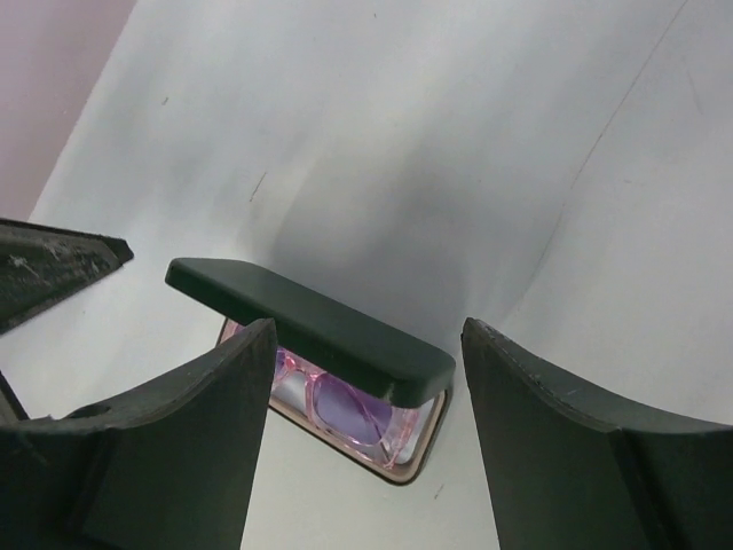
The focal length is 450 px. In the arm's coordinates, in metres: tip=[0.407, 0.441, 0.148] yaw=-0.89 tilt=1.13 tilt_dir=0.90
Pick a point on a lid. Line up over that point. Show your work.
Lid: pixel (372, 355)
Where the gripper would land: (463, 344)
Error right in the image ≈ -0.021 m
Error up in the image ≈ -0.009 m
Image right, in the arm's axes = (cos(yaw), sin(yaw)) = (cos(-0.89), sin(-0.89)) = (0.629, -0.777)
Image up, in the arm's axes = (-sin(yaw), cos(yaw)) = (0.777, 0.629)
Move = error right · image right + error up · image up = -0.021 · (0.629, -0.777) + (-0.009) · (0.777, 0.629) = (-0.020, 0.011) m
Goal = tip + move = (0.407, 0.441) + (-0.020, 0.011) = (0.387, 0.452) m
Length of the move = √((-0.020)² + 0.011²) = 0.023 m
Lined up before the move (within 0.02 m)? 0.023 ≥ 0.02, so no
